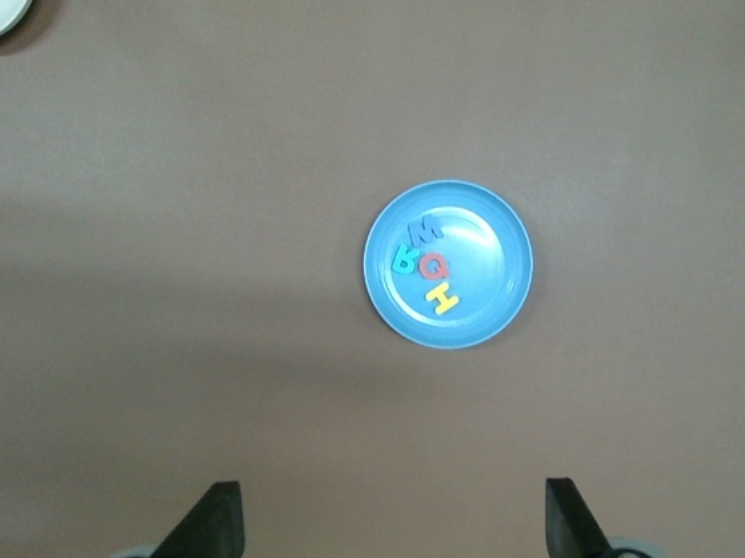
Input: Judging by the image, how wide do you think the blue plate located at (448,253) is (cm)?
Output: Around 19.7 cm across.
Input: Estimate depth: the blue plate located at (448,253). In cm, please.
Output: I'd say 62.1 cm.
